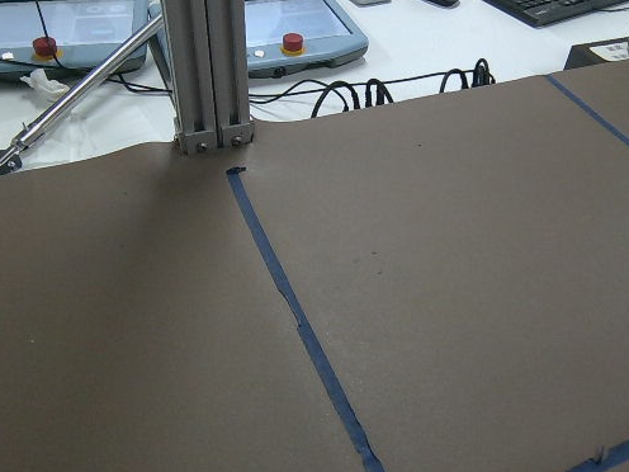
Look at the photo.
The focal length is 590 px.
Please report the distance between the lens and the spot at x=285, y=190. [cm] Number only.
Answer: 51.7
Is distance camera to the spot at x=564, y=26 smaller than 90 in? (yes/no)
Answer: yes
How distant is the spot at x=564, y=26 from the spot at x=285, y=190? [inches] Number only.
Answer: 30.0
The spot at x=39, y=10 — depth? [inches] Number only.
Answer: 34.1
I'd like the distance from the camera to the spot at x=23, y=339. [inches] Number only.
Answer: 15.8
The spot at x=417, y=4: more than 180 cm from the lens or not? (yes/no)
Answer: no
